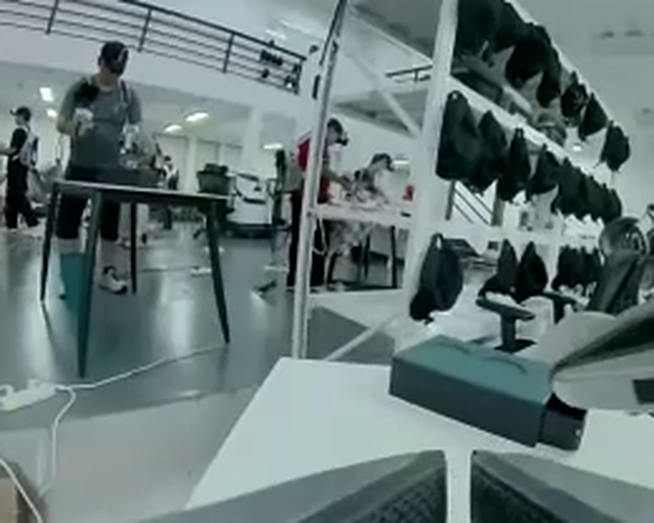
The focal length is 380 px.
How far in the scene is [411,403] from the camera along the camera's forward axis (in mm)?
563

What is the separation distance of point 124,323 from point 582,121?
107.71 inches

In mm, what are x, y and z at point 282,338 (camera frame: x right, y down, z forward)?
(-264, 444, 2283)

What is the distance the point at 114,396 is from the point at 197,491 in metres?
1.31

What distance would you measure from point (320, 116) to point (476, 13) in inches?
27.67

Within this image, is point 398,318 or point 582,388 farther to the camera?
point 398,318

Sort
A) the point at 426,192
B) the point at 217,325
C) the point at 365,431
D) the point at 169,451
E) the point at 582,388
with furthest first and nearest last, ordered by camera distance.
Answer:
the point at 217,325 → the point at 169,451 → the point at 426,192 → the point at 365,431 → the point at 582,388

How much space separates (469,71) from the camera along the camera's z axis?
1.32 meters

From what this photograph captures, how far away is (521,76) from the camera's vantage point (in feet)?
3.91

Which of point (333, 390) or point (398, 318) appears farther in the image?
point (398, 318)

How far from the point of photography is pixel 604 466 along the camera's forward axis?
14.42 inches

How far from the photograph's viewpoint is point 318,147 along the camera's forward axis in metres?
1.48

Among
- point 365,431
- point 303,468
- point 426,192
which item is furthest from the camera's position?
point 426,192

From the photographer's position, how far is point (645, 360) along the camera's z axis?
154mm

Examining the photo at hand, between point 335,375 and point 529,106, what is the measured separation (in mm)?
1588

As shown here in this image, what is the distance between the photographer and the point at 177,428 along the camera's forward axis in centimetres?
132.4

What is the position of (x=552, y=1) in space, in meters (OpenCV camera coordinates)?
(1.580, -2.084, 2.256)

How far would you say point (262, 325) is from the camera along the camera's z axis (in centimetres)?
246.6

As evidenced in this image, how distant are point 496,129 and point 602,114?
1.13 meters

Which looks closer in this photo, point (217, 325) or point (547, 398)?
point (547, 398)

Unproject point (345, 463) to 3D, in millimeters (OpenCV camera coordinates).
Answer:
(11, 239, 429)

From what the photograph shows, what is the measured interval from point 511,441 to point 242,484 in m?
0.34

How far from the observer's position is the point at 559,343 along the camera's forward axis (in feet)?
3.67
